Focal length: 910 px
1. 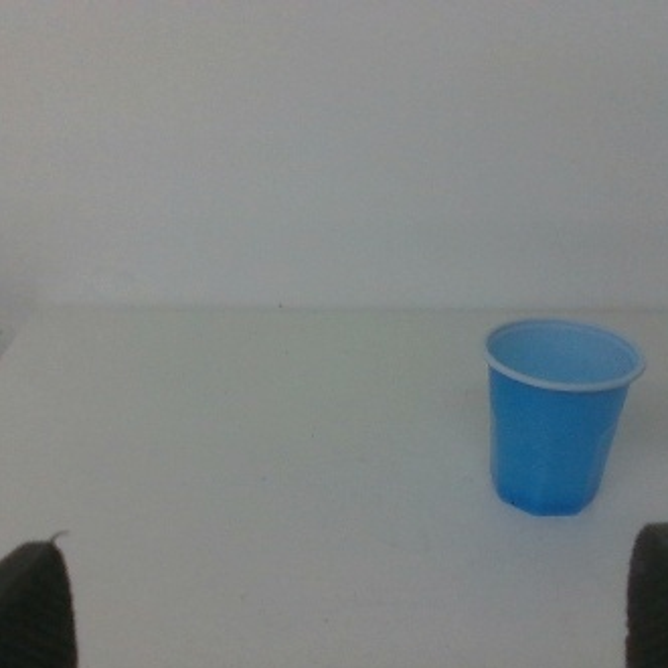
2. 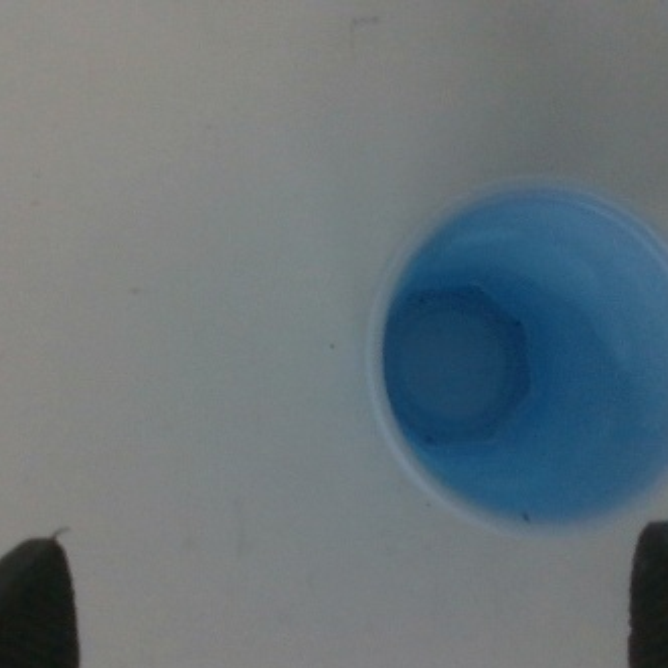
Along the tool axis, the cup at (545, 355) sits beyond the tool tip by 13.7 centimetres.
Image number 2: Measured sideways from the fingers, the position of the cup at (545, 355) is 5.8 centimetres right.
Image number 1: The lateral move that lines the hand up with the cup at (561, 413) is 9.9 centimetres right.
